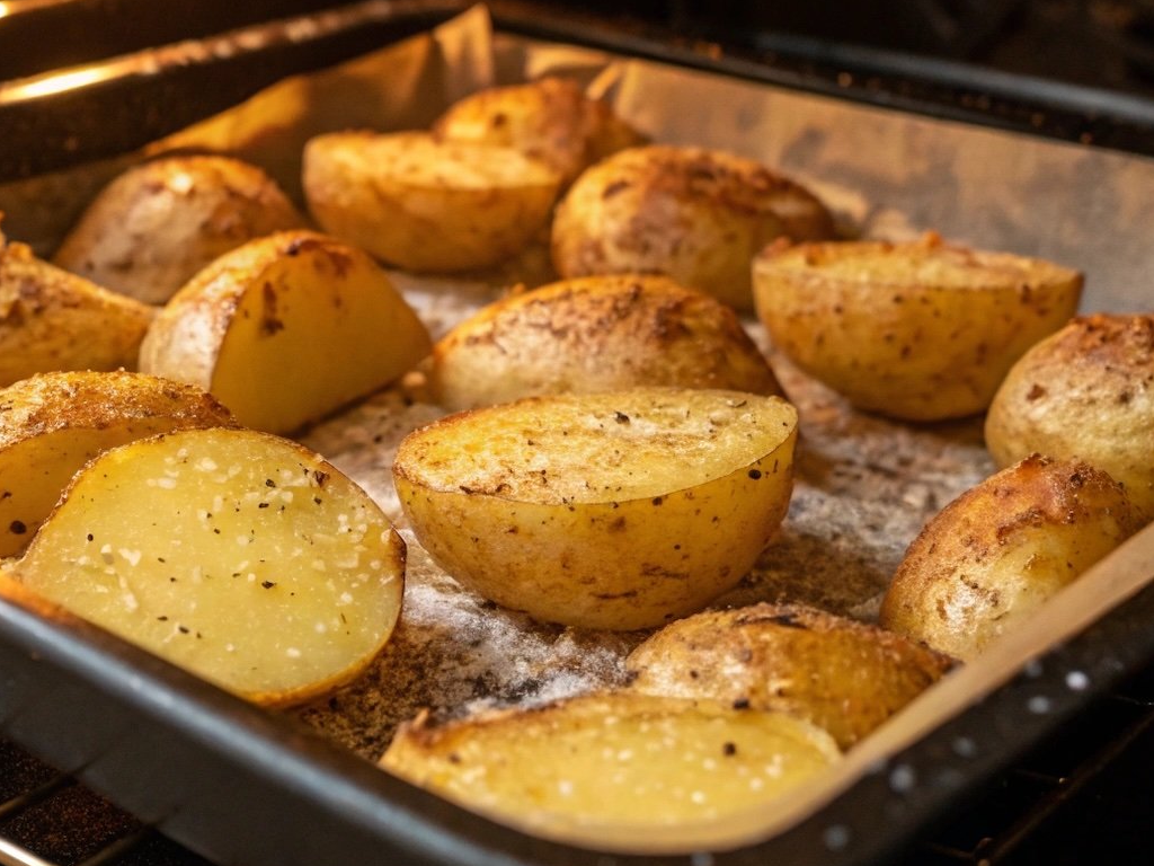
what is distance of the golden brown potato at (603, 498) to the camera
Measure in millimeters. 523 mm.
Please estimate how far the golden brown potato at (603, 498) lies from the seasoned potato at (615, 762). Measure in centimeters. 9.2 cm.
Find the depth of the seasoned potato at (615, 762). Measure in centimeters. 43.9 cm.
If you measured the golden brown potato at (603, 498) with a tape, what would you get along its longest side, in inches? 2.8 in.
